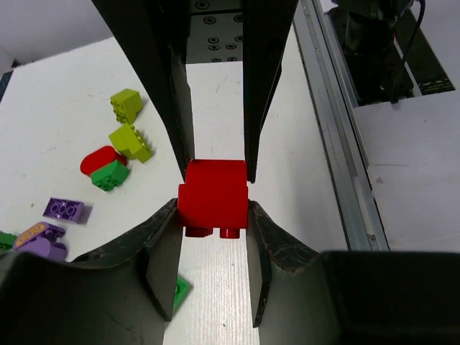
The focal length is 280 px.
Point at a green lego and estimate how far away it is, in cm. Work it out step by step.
Pixel: (112, 175)
Edge pixels: (95, 185), (126, 167)
Apparent size = √((126 − 95)² + (185 − 167)²) = 36 px
Physical size ≈ 5.2 cm
Distance = focal length × physical size / apparent size = 280 × 5.2 / 36 = 40.4 cm
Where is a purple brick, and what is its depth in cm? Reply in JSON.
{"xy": [60, 208], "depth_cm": 43.0}
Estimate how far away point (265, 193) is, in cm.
37.3
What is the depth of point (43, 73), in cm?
64.4
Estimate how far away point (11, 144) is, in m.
0.57
